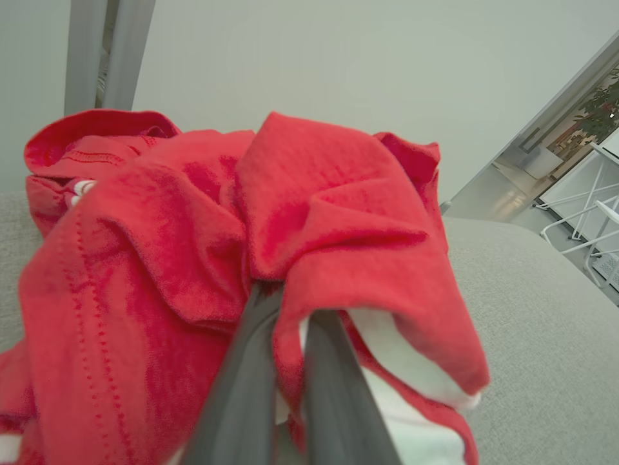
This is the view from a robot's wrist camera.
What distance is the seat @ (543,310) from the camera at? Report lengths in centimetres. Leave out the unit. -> 40
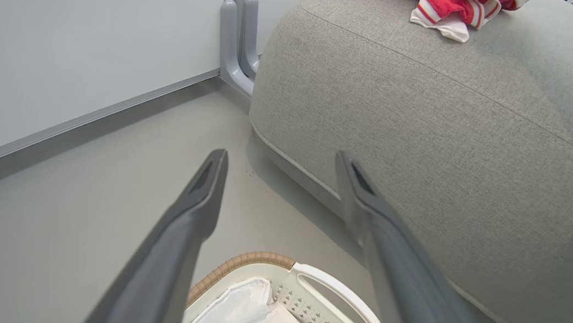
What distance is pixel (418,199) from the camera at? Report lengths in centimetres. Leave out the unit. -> 33
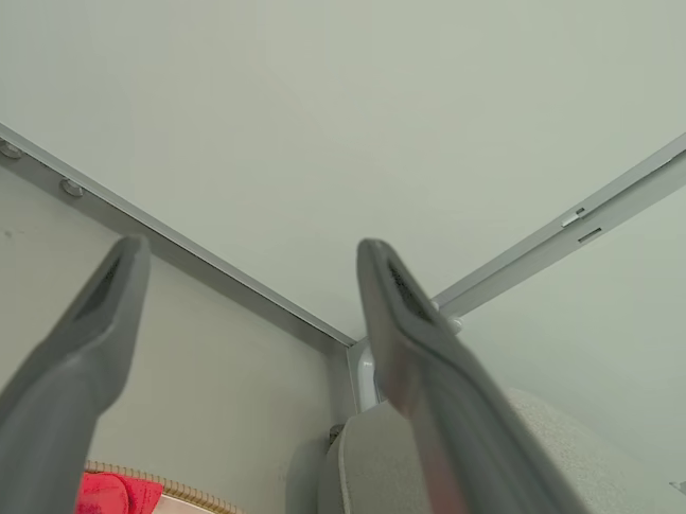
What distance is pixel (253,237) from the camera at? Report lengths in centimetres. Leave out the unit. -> 80
